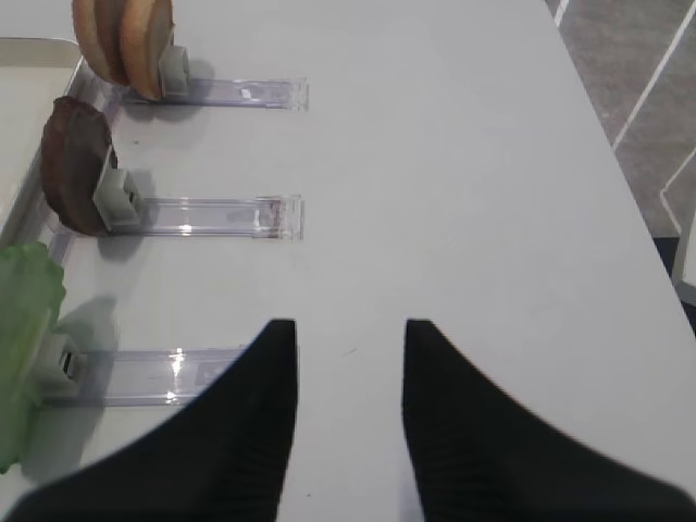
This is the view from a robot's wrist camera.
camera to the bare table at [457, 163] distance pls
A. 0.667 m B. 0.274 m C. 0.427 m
C
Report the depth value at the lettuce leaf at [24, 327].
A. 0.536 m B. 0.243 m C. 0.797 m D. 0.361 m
B
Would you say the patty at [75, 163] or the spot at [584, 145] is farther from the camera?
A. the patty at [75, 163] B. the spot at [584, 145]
B
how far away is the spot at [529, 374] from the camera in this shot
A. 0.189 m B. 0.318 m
B
